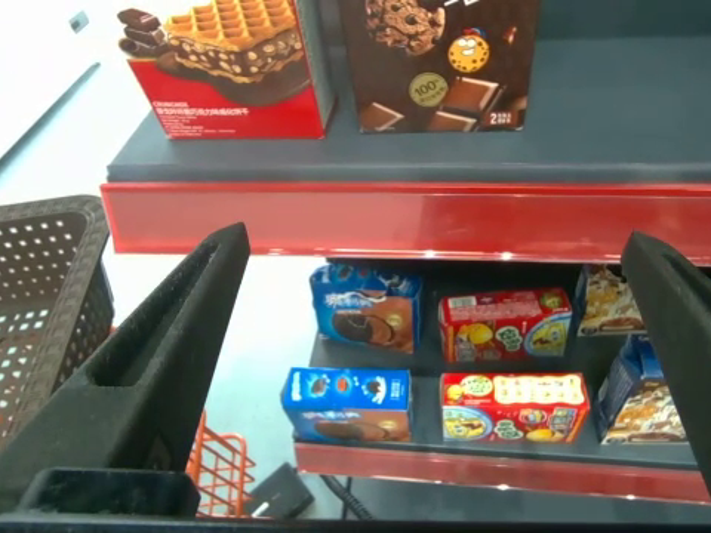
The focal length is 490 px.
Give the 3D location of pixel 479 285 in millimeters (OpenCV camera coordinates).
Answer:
(159, 24, 612)

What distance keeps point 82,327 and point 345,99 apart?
21.9 cm

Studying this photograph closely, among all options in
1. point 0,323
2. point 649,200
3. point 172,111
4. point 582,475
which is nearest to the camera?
point 649,200

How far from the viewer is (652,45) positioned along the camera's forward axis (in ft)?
0.95

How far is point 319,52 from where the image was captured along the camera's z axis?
263 millimetres

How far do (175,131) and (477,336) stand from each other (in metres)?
0.42

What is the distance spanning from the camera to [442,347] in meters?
0.63

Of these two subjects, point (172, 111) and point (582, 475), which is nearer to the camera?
point (172, 111)

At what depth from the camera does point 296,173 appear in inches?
10.21

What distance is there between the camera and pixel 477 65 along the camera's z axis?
0.762 feet

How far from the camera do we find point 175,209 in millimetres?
274

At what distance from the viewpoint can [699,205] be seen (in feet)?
0.70

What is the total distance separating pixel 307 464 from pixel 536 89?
0.50 m

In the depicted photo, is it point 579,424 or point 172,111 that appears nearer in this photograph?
point 172,111

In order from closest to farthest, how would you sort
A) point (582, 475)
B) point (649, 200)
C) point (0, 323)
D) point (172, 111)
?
1. point (649, 200)
2. point (172, 111)
3. point (0, 323)
4. point (582, 475)

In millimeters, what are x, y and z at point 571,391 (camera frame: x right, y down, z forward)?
(225, 130, 486)

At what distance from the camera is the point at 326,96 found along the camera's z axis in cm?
27.8

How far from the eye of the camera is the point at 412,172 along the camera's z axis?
246 millimetres

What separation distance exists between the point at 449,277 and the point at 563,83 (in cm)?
37.5

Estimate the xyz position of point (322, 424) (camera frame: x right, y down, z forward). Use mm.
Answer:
(-36, 177, 546)

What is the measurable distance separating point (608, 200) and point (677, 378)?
0.471ft

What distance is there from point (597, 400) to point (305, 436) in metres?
0.34

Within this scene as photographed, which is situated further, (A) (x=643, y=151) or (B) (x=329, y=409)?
(B) (x=329, y=409)
